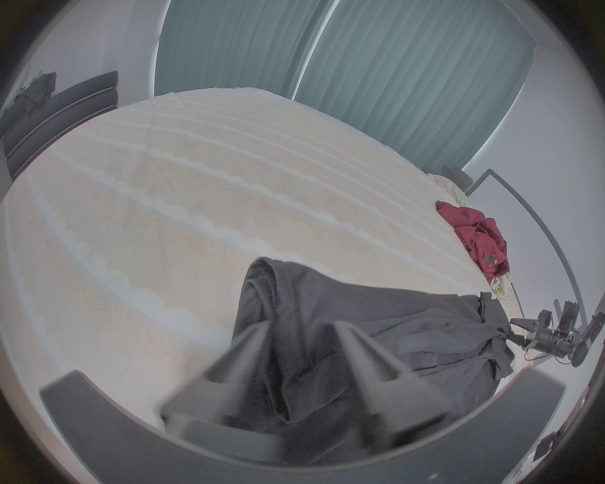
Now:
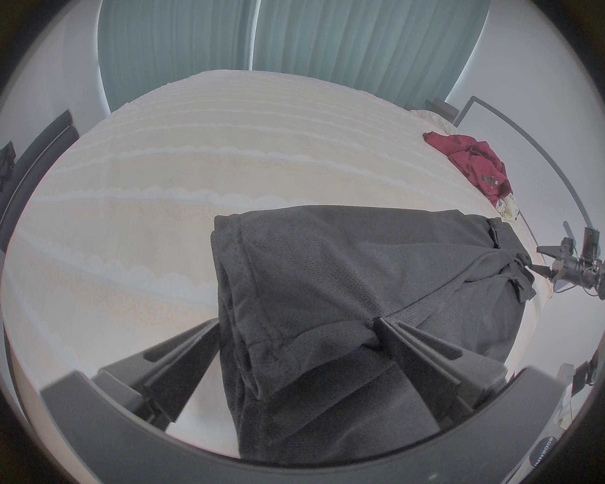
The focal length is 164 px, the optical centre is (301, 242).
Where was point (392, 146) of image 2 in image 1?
[407, 215]
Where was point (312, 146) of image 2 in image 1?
[337, 205]
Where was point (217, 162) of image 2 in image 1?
[247, 200]
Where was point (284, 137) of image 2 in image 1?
[313, 188]
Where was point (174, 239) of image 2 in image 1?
[191, 273]
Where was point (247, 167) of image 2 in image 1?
[275, 215]
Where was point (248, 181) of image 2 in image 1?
[274, 231]
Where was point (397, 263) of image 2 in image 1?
[391, 343]
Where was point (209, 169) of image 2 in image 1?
[238, 206]
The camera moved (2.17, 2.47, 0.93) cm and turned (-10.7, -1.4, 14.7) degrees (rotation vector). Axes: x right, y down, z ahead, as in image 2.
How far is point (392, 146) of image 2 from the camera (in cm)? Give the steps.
Match in image 1: (407, 215)
Lens distortion: too large to triangulate
Estimated depth ≈ 27.9 cm
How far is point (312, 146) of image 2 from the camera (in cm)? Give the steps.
Match in image 1: (337, 205)
Lens distortion: too large to triangulate
Estimated depth ≈ 20.2 cm
